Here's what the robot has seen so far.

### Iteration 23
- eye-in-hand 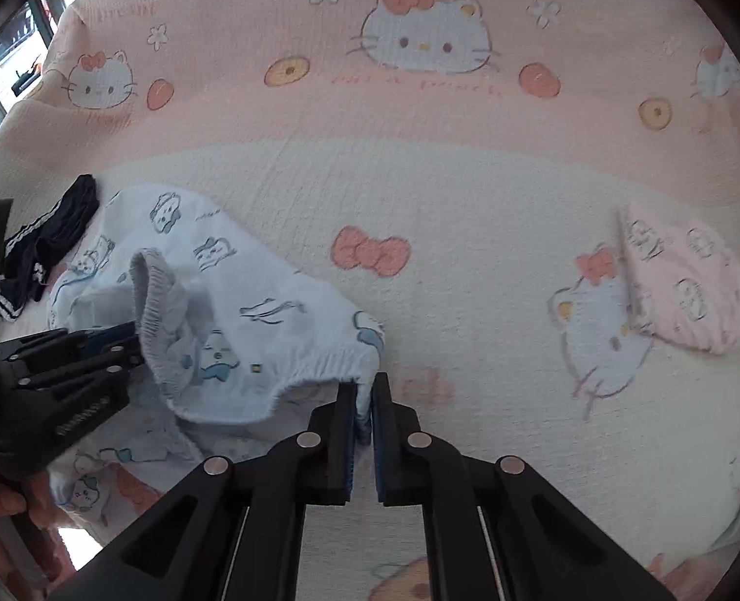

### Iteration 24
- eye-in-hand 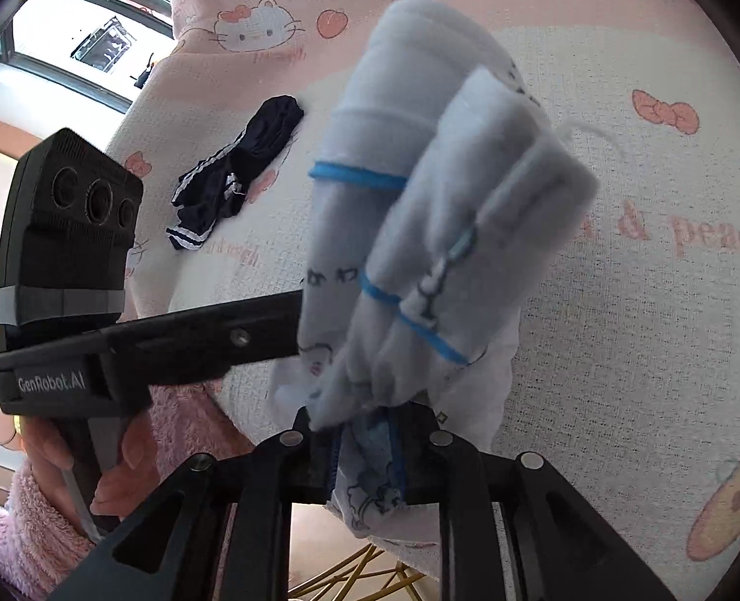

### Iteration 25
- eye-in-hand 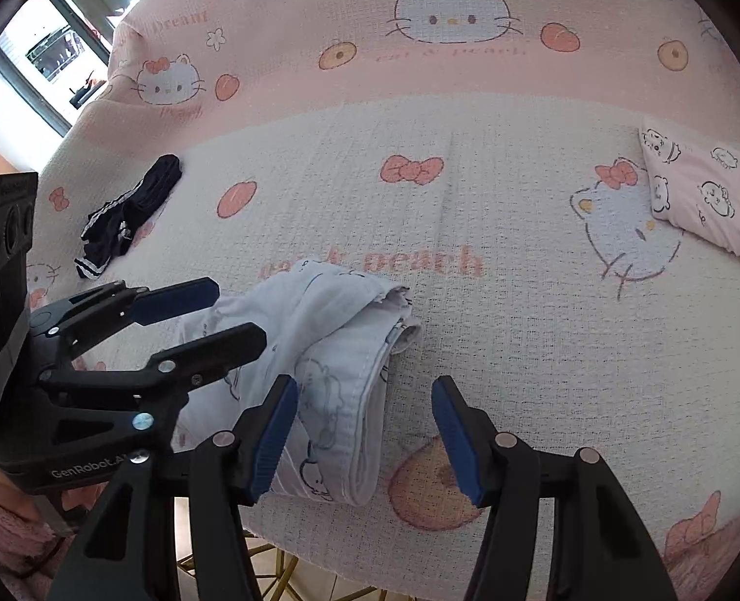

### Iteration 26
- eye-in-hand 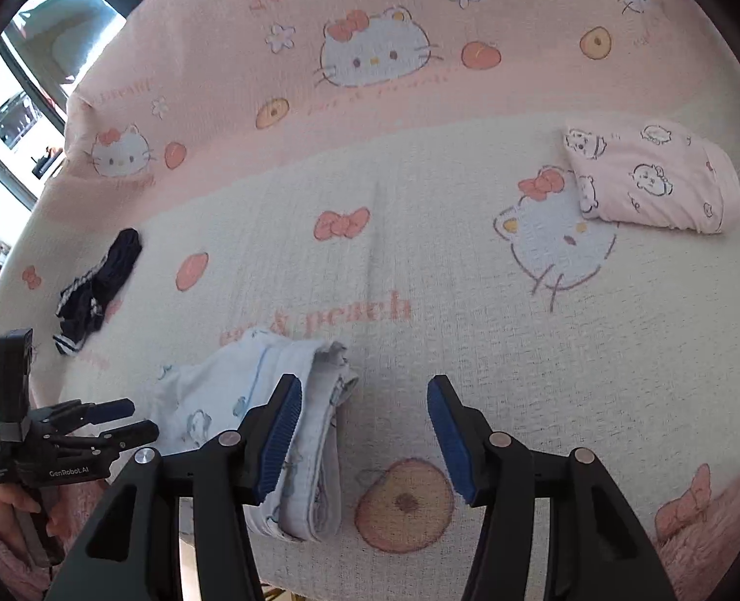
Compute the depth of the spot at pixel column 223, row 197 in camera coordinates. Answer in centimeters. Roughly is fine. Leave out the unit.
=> 35
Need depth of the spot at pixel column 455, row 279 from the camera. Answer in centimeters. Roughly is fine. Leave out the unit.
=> 20
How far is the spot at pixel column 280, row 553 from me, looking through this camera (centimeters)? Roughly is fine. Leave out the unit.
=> 14
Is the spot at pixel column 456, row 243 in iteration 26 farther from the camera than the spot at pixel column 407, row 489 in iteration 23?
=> yes
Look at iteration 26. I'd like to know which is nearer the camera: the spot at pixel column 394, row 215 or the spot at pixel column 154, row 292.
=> spot at pixel column 394, row 215
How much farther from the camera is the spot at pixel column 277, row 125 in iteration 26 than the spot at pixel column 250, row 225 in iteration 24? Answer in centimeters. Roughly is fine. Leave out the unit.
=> 8
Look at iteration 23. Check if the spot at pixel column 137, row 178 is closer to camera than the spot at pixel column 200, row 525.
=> no
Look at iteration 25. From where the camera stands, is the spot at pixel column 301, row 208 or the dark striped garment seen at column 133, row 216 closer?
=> spot at pixel column 301, row 208
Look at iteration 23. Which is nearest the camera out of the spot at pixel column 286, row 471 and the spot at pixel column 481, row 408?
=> spot at pixel column 286, row 471
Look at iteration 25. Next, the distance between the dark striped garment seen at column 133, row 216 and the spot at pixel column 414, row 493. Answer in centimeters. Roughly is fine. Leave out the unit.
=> 52
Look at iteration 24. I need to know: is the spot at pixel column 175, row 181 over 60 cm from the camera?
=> no
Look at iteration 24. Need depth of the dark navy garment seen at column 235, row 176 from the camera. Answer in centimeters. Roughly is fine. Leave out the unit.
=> 34
